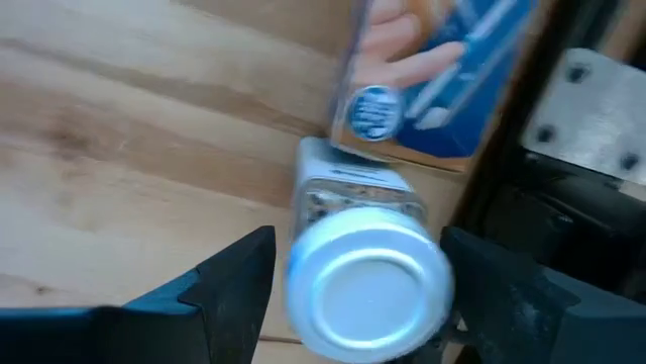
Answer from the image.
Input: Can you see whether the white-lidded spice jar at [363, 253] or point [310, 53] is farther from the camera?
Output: It would be point [310, 53].
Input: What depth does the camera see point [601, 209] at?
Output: 132mm.
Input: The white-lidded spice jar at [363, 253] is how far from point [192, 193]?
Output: Looks like 132mm.
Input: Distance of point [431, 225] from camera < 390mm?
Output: yes
